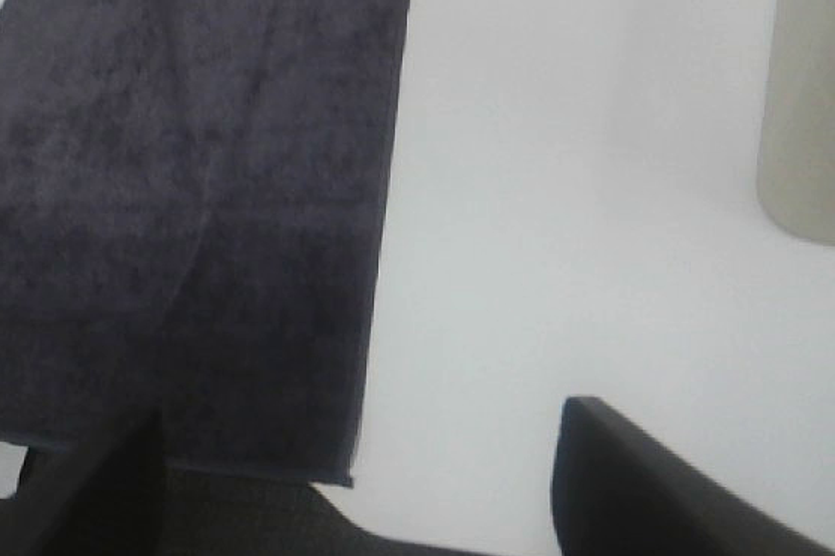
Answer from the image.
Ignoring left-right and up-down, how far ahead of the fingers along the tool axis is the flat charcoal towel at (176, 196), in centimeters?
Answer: approx. 34.0 cm
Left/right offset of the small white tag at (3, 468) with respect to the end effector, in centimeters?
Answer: 18.1 cm to the left
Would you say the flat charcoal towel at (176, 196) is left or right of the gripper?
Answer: left
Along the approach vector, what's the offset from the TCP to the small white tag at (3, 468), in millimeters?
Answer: approx. 239 mm
